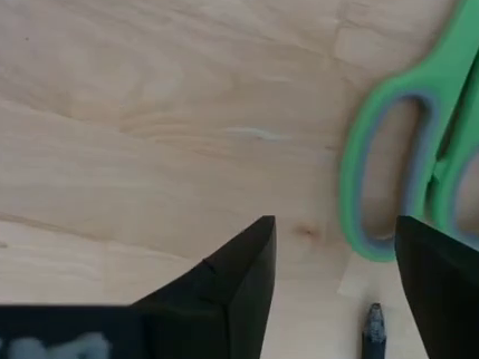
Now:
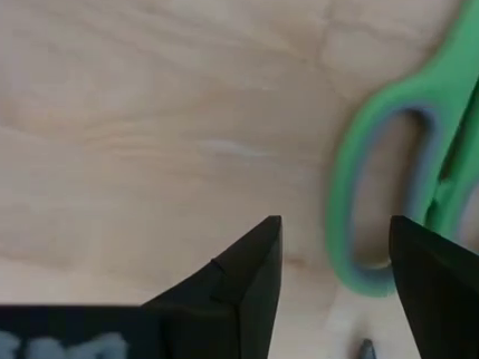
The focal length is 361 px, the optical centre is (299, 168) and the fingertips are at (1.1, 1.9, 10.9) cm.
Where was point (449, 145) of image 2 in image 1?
[446, 127]
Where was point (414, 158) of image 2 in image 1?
[415, 140]
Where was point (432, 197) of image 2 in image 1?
[431, 173]
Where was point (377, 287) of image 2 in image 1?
[385, 254]
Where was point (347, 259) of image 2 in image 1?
[357, 229]
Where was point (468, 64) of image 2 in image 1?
[460, 58]
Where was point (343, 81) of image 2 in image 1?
[353, 71]
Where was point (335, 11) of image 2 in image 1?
[345, 12]
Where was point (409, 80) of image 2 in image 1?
[408, 73]
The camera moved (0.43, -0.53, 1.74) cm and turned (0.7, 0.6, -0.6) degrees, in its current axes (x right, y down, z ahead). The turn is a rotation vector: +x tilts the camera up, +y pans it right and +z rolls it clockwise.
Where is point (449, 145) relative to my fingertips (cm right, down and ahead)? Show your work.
In image 1: (446, 127)
Lens distortion: small
With the camera's turn undone = (446, 127) rotated by (-0.7, -0.6, 0.6) degrees = (442, 133)
Disparity in y = 133 - 145 = -12 px
Pixels from centre = 133 - 168 = -35 px
Depth = (focal length · move down - pixels from centre · move ahead) / disparity = (361 · (-0.53) - (-35) · 1.74) / (-12) = (-191.33 - (-60.9)) / (-12) = -130.43 / (-12) = 10.9 cm
Right of the camera = (x - centre x) · depth / focal length = (449 - 299) · 10.9 / 361 = 4.5 cm
Down from the camera = (y - centre y) · depth / focal length = (145 - 168) · 10.9 / 361 = -0.7 cm
From the fingertips = (right, down, depth) - fingertips = (4.5, -0.7, 10.9) - (1.1, 1.9, 10.9) = (3.4, -2.6, 0.0) cm
Between the fingers? no
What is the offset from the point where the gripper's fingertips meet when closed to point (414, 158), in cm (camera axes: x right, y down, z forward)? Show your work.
In image 1: (415, 140)
Lens distortion: small, but the point shifts too little to triangulate reliably
Estimated depth ≈ 11.8 cm
Right of the camera = (x - centre x) · depth / focal length = (414 - 299) · 11.8 / 361 = 3.8 cm
Down from the camera = (y - centre y) · depth / focal length = (158 - 168) · 11.8 / 361 = -0.3 cm
From the fingertips = (right, down, depth) - fingertips = (3.8, -0.3, 11.8) - (1.1, 1.9, 10.9) = (2.7, -2.2, 0.9) cm
Between the fingers? no
